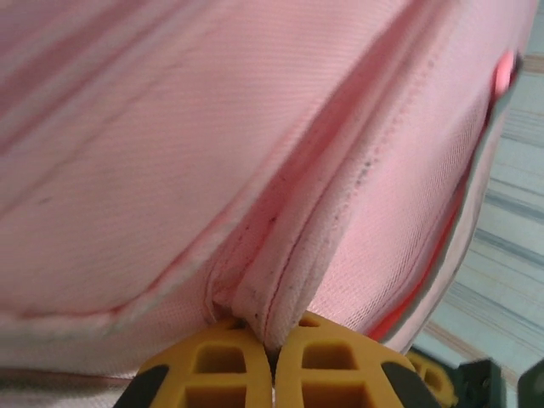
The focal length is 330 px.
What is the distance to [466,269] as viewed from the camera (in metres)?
0.645

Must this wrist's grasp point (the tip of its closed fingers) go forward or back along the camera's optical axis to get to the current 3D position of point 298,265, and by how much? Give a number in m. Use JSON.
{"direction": "back", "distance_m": 0.023}

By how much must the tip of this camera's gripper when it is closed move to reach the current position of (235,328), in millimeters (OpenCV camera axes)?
(-10, -5, -14)

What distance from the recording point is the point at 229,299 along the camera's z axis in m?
0.081

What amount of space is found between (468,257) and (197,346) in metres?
0.700

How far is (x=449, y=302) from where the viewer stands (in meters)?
0.673

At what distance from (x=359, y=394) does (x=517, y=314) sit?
2.316ft

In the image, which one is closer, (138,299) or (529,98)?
(138,299)

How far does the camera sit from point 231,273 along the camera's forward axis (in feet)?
0.262

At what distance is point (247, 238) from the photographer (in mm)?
80

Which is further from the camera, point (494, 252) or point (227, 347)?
point (494, 252)

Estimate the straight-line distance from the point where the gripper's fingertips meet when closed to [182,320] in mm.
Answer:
27

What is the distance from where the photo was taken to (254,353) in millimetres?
67

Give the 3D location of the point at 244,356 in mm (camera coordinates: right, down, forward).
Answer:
(-5, 31, 67)

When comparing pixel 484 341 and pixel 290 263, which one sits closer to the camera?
pixel 290 263

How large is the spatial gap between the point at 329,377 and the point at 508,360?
749mm

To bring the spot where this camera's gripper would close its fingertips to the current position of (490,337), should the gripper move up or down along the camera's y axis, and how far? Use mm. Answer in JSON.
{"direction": "down", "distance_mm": 220}

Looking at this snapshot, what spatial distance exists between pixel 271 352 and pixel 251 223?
0.029 meters

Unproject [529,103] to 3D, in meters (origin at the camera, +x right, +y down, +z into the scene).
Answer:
(0.435, -0.168, 0.552)

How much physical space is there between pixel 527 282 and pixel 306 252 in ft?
2.259

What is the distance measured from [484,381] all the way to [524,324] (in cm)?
53.9

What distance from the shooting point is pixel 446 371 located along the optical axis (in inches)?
7.16

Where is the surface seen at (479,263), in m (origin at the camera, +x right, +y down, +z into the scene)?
(0.400, 0.112, 0.627)

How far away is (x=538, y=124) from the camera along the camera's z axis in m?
0.547

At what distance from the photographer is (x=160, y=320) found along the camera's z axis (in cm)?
7.8
